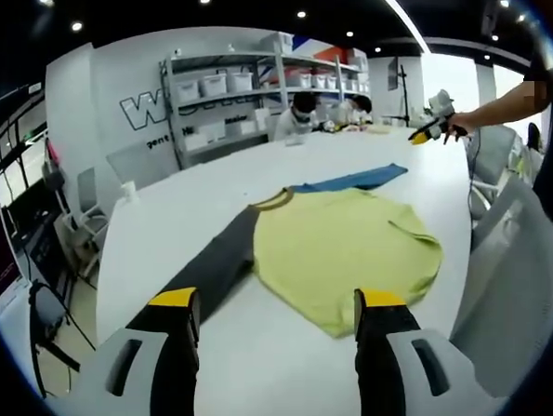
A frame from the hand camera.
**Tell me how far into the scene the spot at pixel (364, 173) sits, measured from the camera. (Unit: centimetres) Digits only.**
60.6

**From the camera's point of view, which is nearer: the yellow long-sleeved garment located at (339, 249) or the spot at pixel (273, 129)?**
yellow long-sleeved garment located at (339, 249)

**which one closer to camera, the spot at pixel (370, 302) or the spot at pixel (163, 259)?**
spot at pixel (370, 302)

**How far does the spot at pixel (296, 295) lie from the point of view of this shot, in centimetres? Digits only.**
25.5

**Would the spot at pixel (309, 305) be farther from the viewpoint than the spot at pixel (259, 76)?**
no

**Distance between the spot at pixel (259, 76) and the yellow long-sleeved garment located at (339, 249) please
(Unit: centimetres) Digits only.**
329.4

